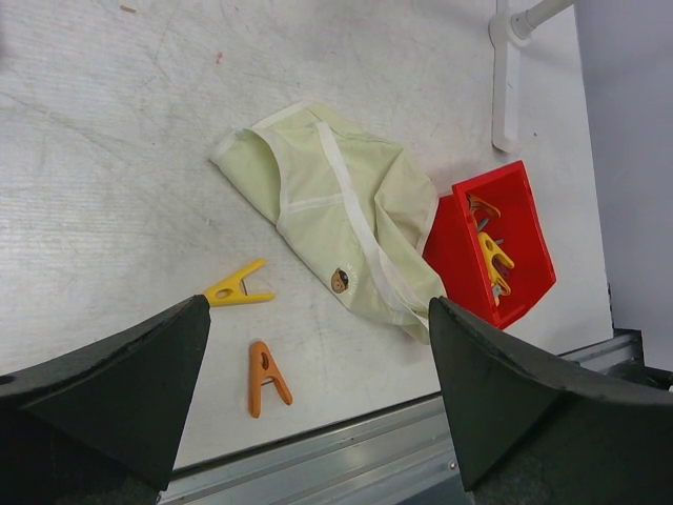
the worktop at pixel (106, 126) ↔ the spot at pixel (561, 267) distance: 60.1 cm
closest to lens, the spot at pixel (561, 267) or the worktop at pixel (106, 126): the worktop at pixel (106, 126)
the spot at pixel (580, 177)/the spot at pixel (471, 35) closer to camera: the spot at pixel (471, 35)
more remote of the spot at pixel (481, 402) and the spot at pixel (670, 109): the spot at pixel (670, 109)
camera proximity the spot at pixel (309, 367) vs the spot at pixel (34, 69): the spot at pixel (34, 69)
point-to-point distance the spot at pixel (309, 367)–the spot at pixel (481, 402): 28.1 cm
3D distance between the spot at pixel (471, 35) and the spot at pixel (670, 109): 39.8 cm
